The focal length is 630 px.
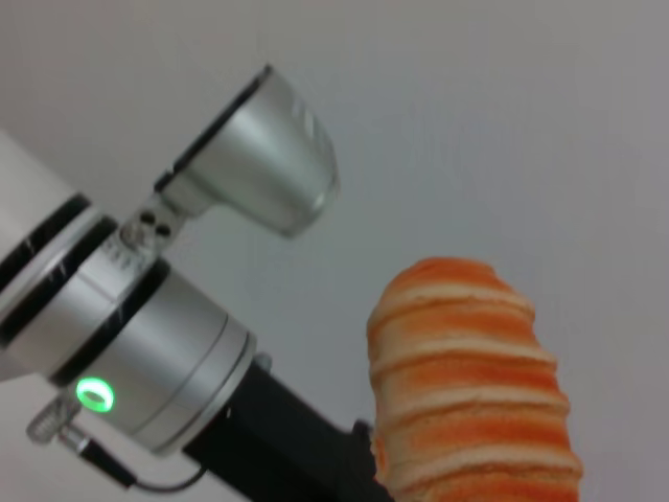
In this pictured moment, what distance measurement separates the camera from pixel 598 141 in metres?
0.426

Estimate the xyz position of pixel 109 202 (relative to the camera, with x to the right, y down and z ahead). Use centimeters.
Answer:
(-22.6, -4.9, 62.0)

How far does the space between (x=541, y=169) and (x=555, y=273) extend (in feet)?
0.240

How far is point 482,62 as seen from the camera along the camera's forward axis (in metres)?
0.443

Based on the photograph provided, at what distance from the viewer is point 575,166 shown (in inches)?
17.12

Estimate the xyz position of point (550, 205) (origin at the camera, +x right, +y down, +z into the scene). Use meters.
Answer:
(0.146, -0.033, 0.444)

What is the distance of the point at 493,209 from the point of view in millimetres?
460

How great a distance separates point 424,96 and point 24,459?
0.424 m

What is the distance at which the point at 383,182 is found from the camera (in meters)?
0.495

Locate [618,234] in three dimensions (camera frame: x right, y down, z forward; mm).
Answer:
(188, -12, 434)

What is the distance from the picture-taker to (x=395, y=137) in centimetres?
48.2

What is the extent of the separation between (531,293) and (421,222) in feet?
0.316

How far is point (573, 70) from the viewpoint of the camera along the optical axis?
1.386 feet

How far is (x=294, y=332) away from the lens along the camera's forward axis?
564 mm

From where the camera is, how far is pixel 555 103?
1.412 feet

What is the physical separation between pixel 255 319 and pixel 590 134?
32.1cm

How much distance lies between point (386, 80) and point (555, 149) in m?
0.133

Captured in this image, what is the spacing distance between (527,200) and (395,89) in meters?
0.126
